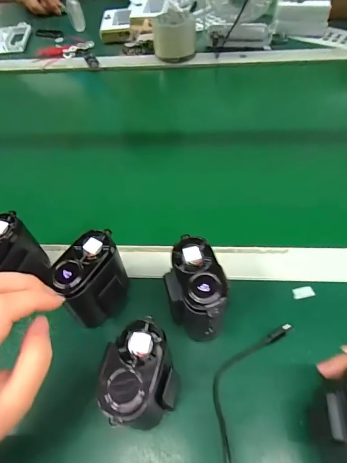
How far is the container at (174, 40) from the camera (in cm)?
61.7
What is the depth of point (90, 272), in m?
0.29
